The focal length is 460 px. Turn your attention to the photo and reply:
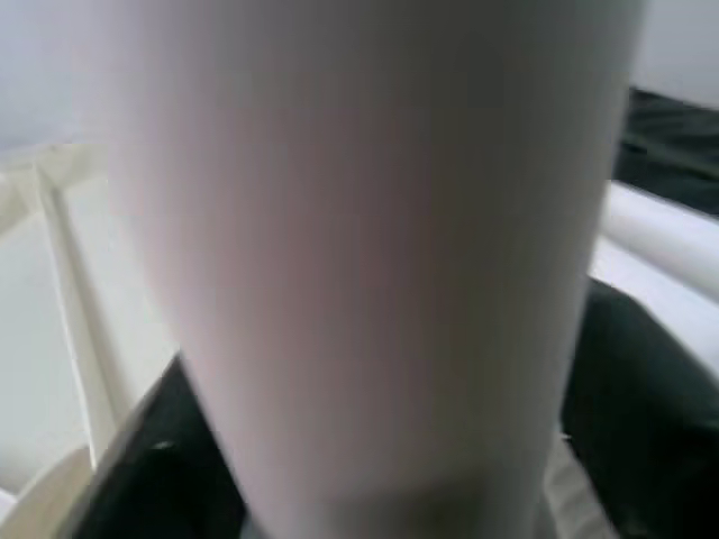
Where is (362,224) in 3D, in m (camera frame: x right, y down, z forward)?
(0.000, -0.004, 0.045)

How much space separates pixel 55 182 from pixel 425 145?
40.1 centimetres

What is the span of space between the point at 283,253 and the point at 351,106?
16 mm

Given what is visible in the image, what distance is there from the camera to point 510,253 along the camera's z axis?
4.9 cm

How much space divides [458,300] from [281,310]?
1.9 centimetres

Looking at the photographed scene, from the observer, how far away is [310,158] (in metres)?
0.042

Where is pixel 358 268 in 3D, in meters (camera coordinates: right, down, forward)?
(0.000, 0.000, 0.047)

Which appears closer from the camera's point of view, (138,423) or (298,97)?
(298,97)

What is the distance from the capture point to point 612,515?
0.068 meters

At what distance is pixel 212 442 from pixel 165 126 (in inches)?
1.63

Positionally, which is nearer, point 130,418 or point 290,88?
point 290,88

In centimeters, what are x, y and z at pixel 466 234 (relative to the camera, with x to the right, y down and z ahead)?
(1.1, -0.3, 4.6)

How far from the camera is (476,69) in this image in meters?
0.039

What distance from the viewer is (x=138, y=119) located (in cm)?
4.5

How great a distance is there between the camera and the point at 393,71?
0.128 ft

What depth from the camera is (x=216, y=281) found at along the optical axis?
0.169 ft

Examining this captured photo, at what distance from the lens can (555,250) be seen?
0.170 feet

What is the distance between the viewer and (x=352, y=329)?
0.050 m

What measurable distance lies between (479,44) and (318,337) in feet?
0.108

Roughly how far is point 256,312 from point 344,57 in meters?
0.028

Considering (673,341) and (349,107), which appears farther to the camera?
(673,341)
